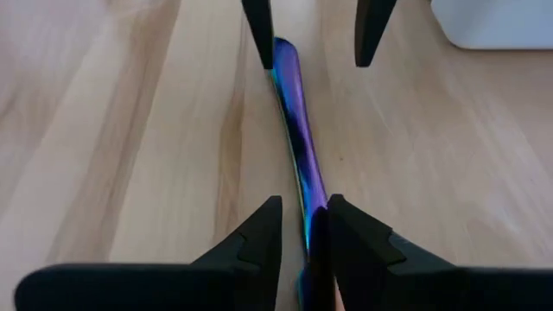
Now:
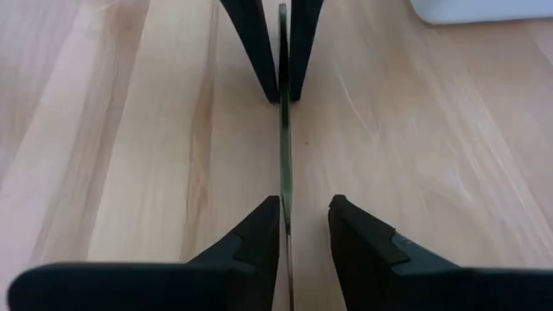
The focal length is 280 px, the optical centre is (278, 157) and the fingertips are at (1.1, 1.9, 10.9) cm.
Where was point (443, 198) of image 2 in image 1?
[487, 228]
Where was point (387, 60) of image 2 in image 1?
[418, 83]
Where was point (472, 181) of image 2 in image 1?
[516, 212]
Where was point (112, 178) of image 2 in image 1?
[136, 184]
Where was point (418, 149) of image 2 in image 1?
[457, 174]
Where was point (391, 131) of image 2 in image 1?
[428, 153]
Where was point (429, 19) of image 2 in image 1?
[459, 44]
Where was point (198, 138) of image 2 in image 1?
[227, 149]
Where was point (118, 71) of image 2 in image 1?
[145, 76]
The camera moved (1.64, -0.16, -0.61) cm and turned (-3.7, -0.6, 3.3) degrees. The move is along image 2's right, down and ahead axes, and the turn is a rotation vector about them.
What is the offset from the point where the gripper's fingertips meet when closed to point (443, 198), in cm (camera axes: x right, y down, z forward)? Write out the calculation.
Match in image 1: (487, 228)
Lens distortion: small
Corrected for the turn = (487, 228) rotated by (3.7, 0.6, -3.3) degrees = (492, 197)
Shift in x = 492 - 443 = 49 px
Pixels from centre = 492 - 278 = 214 px
Depth = (focal length · move right - pixels from centre · move ahead) / shift = (280 · 1.64 - 214 · (-0.61)) / 49 = (459.2 - (-130.54)) / 49 = 589.74 / 49 = 12.0 cm
Right of the camera = (x - centre x) · depth / focal length = (443 - 278) · 12.0 / 280 = 7.1 cm
Down from the camera = (y - centre y) · depth / focal length = (198 - 157) · 12.0 / 280 = 1.8 cm
From the fingertips = (right, down, depth) - fingertips = (7.1, 1.8, 12.0) - (1.1, 1.9, 10.9) = (6.0, -0.1, 1.1) cm
If I closed now, would that point be between the fingertips? no
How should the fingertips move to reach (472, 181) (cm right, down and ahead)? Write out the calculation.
Match in image 1: (516, 212)
Lens distortion: small
Corrected for the turn = (516, 212) rotated by (3.7, 0.6, -3.3) degrees = (521, 180)
Shift in x = 521 - 472 = 49 px
Pixels from centre = 521 - 278 = 243 px
Depth = (focal length · move right - pixels from centre · move ahead) / shift = (280 · 1.64 - 243 · (-0.61)) / 49 = (459.2 - (-148.23)) / 49 = 607.43 / 49 = 12.4 cm
Right of the camera = (x - centre x) · depth / focal length = (472 - 278) · 12.4 / 280 = 8.6 cm
Down from the camera = (y - centre y) · depth / focal length = (181 - 157) · 12.4 / 280 = 1.1 cm
From the fingertips = (right, down, depth) - fingertips = (8.6, 1.1, 12.4) - (1.1, 1.9, 10.9) = (7.5, -0.8, 1.5) cm
If I closed now, would that point be between the fingertips? no
